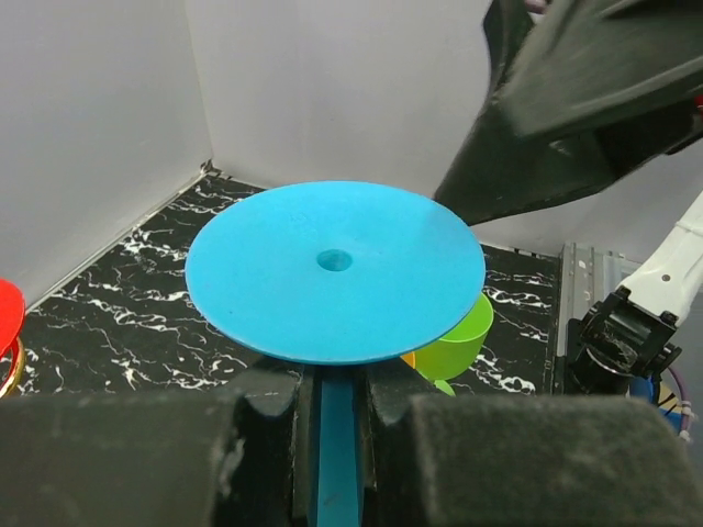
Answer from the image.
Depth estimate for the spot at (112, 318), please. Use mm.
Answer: 610 mm
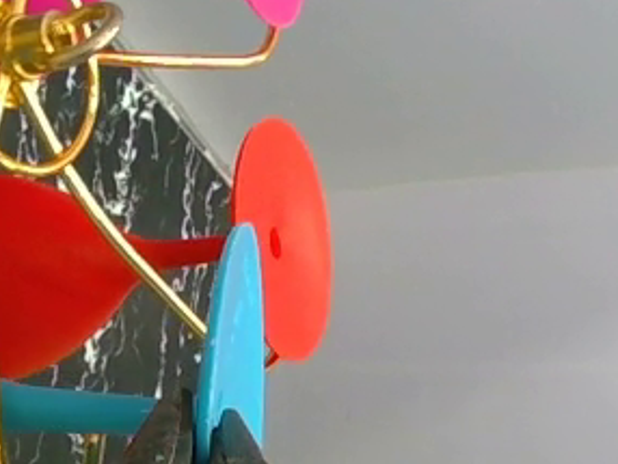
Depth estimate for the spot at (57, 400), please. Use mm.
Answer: 160 mm
